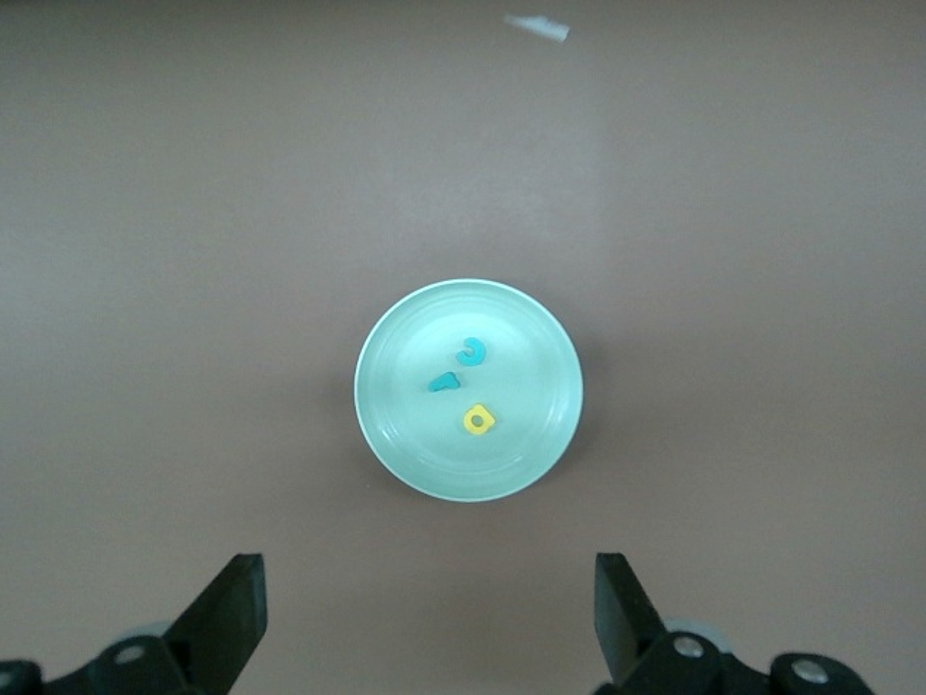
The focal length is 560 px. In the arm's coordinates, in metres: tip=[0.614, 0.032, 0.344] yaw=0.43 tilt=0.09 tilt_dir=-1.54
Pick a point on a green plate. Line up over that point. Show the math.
Green plate: at (465, 346)
Where the gripper would land: (468, 359)
Gap right in the picture ~ -0.003 m
Gap up in the picture ~ 0.012 m
Picture right, in the arm's axes = (cos(yaw), sin(yaw)) = (cos(0.43), sin(0.43)) = (0.909, 0.417)
Picture up, in the arm's axes = (-sin(yaw), cos(yaw)) = (-0.417, 0.909)
Move = gap right * picture right + gap up * picture up = -0.003 * (0.909, 0.417) + 0.012 * (-0.417, 0.909) = (-0.008, 0.010) m
Goal = tip + move = (0.614, 0.032) + (-0.008, 0.010) = (0.606, 0.042) m
Distance to move = sqrt((-0.008)**2 + 0.010**2) = 0.013 m
Lined up already (within 0.02 m)? 0.013 < 0.02, so yes
